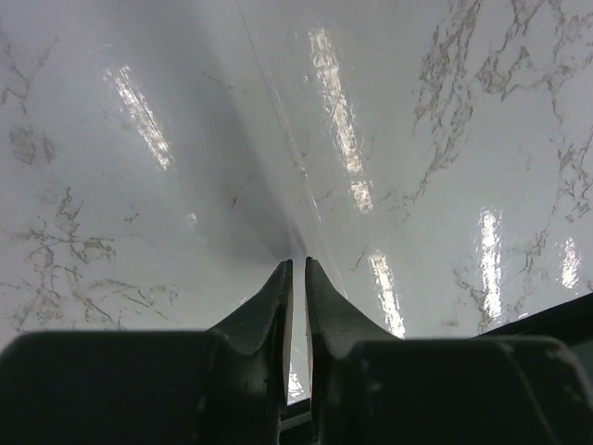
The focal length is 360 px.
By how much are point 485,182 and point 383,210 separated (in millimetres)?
46

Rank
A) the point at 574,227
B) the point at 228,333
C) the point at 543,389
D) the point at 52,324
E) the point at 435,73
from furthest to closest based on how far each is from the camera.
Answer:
1. the point at 574,227
2. the point at 52,324
3. the point at 435,73
4. the point at 228,333
5. the point at 543,389

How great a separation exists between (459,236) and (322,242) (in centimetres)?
6.4

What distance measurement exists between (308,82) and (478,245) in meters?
0.110

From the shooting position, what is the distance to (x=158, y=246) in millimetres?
141

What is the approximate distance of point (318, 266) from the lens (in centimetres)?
13.3

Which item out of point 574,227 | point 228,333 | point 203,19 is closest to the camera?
point 228,333

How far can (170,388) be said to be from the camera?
0.102 feet

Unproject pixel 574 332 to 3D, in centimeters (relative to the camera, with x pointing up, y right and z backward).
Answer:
(-6.6, 16.6, -21.8)

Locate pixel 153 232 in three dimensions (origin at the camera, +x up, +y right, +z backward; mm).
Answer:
(-3, -57, -138)

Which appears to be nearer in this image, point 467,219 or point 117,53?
point 117,53

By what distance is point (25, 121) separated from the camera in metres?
0.113

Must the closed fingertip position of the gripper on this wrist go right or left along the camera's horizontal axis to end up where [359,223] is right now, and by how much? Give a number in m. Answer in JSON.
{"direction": "right", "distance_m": 0.026}

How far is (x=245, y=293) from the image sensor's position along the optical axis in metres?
0.159

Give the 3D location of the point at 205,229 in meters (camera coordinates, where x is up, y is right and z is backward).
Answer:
(-0.002, -0.038, -0.141)

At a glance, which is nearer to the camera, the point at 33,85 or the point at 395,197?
the point at 33,85

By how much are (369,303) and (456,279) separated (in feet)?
0.147

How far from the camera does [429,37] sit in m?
0.122

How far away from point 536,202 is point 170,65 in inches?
6.35

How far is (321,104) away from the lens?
0.416 feet

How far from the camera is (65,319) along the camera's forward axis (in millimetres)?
149

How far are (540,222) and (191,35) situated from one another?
0.554ft

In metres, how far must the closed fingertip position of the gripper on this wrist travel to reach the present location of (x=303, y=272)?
0.011

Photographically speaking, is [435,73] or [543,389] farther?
[435,73]

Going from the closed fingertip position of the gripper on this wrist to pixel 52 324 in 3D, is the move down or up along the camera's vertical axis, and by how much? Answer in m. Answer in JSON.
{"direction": "down", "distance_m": 0.023}

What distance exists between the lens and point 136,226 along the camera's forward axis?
5.34 inches

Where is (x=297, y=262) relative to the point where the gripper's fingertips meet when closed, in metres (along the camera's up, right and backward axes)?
(0.002, 0.000, -0.007)
